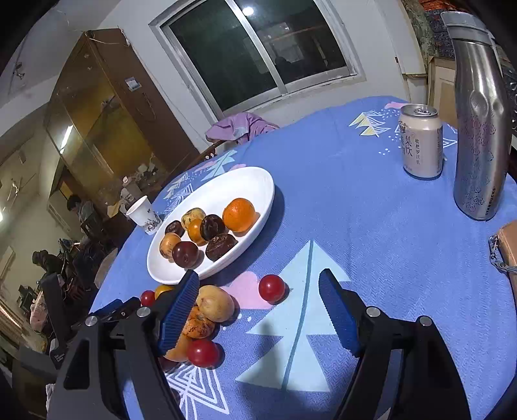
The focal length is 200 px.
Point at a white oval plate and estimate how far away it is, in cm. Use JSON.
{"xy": [246, 181], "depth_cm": 36.6}
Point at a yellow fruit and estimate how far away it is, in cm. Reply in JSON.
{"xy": [216, 303], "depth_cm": 18.0}
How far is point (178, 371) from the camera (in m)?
0.165
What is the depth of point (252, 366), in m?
0.147
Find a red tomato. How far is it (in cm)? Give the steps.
Position in the image: (271, 288)
Edge pixels: (262, 299), (282, 279)
Size in pixels = sqrt((282 - 262)**2 + (299 - 279)**2) = 28 px
Physical size ~ 2.7 cm
Depth = focal length * physical size / size in pixels = 200 * 2.7 / 28 = 19.3 cm
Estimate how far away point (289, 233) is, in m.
0.251
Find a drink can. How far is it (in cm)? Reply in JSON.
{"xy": [422, 141], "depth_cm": 16.4}
